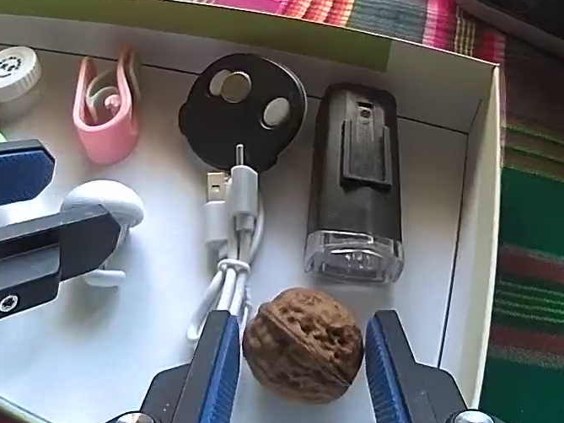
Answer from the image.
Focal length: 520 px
Operator: Planning a pinch grasp on the walnut at (x=303, y=344): how wide is it?
Robot: ~2.8 cm
